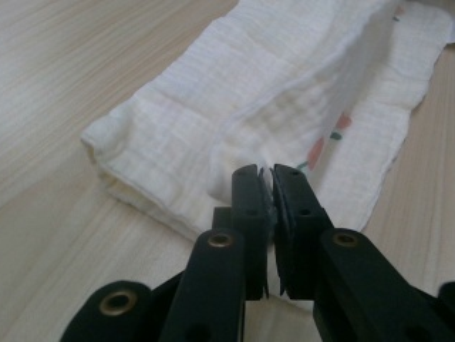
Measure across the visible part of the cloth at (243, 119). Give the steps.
True size ≈ 17.2 cm
Endpoints: (97, 119), (407, 119)
Size in the image = 407 − 97 = 310 px
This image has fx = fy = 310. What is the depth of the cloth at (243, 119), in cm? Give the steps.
Depth = focal length × true size ÷ size in the image = 310 × 17.2 ÷ 310 = 17.2 cm
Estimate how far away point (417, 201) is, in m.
0.15
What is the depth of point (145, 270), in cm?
12.4
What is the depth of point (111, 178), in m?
0.13
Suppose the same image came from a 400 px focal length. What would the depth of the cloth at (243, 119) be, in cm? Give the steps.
Depth = focal length × true size ÷ size in the image = 400 × 17.2 ÷ 310 = 22.2 cm
